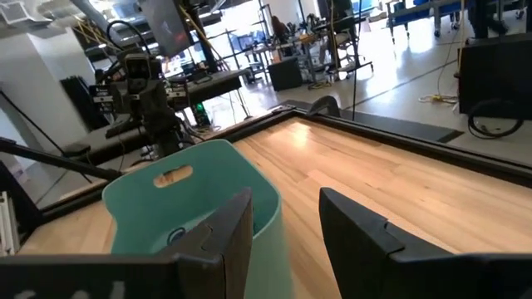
### wrist camera vertical offset from the tool axis to the bin at (152,210)
(Unit: centimeters)
17.3 centimeters down.

### From the wrist camera, does the bin at (152,210) show up left or right of the gripper?
Left.

### Moving forward 38 centimeters along where it's aimed, does the hand stay short of the bin at (152,210)?
Nope.

